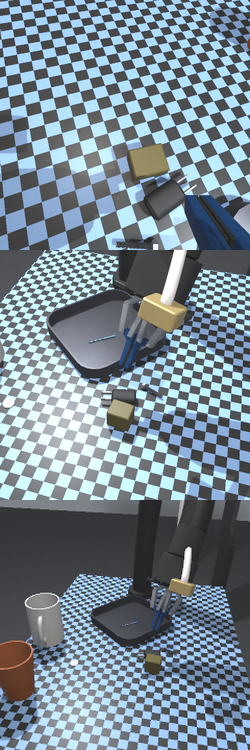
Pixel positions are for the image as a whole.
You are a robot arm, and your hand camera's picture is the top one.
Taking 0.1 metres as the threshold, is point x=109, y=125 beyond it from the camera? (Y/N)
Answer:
Y
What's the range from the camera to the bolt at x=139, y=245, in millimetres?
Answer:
Approx. 146 millimetres
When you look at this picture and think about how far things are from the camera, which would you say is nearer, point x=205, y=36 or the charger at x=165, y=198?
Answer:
The charger at x=165, y=198
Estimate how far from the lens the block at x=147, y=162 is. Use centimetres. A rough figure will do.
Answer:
Approx. 15 centimetres
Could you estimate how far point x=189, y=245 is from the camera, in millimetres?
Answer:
Approx. 153 millimetres
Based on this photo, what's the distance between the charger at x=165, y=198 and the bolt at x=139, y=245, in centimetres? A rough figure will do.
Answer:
Approx. 5 centimetres
